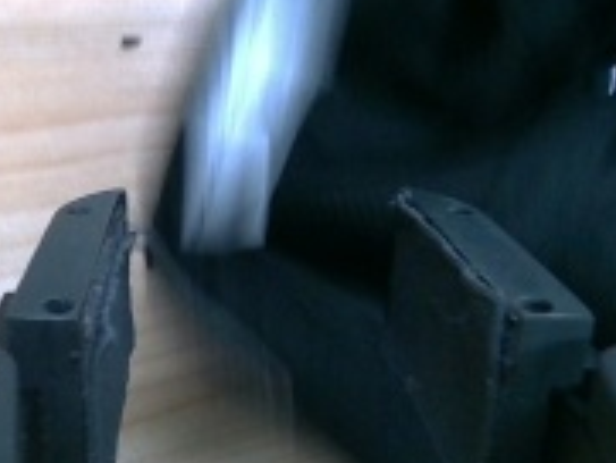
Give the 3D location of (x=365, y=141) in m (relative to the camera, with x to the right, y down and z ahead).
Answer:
(0.013, -0.021, 0.177)

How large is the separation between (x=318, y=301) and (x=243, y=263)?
0.066ft

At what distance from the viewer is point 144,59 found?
19.4cm

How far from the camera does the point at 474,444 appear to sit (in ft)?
0.268

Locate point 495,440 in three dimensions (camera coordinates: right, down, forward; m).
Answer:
(0.018, 0.021, 0.079)

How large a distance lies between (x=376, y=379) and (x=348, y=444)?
19mm

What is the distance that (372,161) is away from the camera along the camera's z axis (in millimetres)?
173

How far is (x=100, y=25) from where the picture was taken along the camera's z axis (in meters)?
0.194

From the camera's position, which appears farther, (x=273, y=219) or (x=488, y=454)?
(x=273, y=219)

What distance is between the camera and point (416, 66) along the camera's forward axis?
0.600ft

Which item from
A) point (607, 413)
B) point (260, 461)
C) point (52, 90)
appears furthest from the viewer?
point (52, 90)

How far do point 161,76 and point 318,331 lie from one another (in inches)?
3.28

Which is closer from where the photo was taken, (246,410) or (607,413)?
(607,413)

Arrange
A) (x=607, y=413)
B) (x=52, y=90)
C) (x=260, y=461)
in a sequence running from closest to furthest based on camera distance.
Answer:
(x=607, y=413) → (x=260, y=461) → (x=52, y=90)

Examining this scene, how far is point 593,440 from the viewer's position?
0.236ft

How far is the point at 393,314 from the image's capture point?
10.8 cm

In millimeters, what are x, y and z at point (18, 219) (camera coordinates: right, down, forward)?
(-65, -3, 158)

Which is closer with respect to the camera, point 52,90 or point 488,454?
point 488,454

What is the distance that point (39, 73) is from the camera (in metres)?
0.179

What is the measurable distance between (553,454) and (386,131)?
111mm

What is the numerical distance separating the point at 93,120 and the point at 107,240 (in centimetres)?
9.9

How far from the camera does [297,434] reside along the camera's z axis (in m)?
0.160

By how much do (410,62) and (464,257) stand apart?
0.105 m
